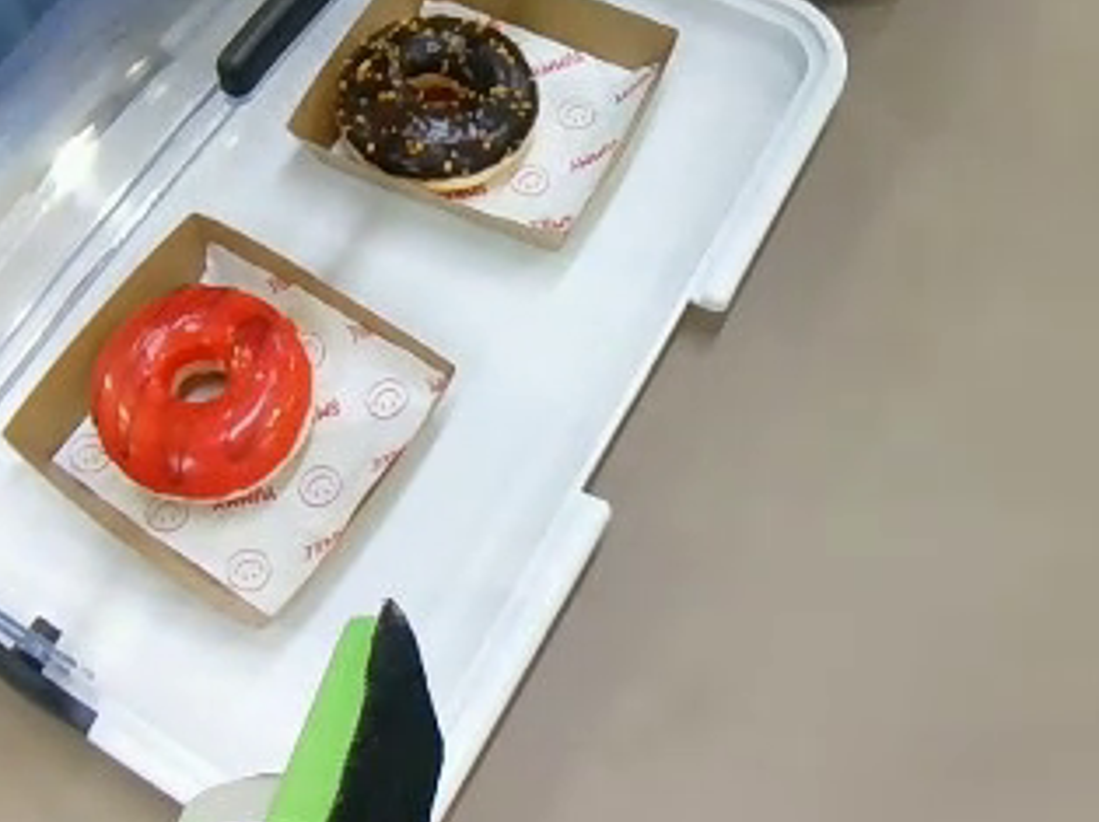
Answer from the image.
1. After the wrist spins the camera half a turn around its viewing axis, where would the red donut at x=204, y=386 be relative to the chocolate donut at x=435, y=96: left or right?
Right.
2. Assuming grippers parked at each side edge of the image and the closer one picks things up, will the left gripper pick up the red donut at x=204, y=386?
Yes.
